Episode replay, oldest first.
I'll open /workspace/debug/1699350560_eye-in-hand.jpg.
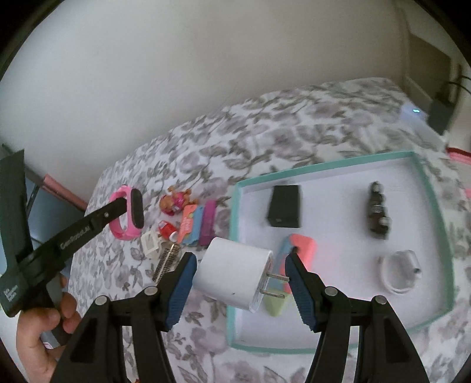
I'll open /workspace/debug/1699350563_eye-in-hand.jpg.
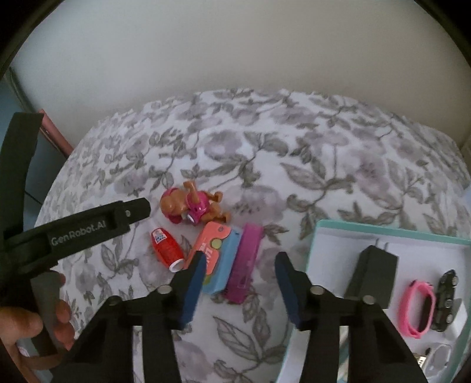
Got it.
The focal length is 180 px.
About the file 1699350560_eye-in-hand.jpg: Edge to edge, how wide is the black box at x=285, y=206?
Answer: 0.040 m
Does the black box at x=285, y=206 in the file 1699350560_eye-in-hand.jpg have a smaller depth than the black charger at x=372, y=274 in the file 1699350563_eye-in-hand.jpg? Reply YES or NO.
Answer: NO
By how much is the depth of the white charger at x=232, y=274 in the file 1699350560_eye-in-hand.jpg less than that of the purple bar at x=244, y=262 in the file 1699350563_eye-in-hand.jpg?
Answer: 0.066 m
